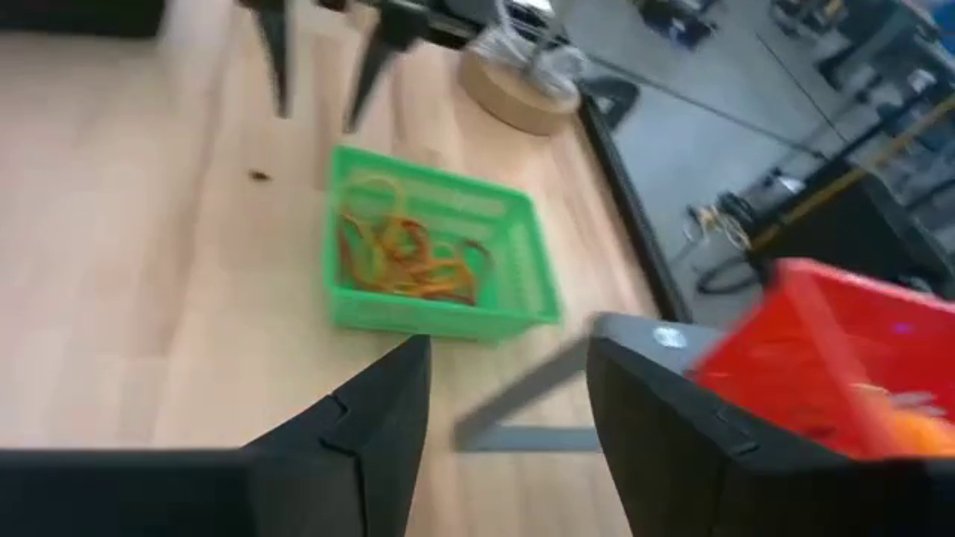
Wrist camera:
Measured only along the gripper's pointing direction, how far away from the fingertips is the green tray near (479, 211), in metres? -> 0.269 m
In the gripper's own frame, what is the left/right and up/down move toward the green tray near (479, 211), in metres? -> left: 0.008 m and down: 0.032 m
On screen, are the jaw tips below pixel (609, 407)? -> no
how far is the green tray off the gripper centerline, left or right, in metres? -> left: 0.008 m
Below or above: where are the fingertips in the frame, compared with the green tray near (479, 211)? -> below
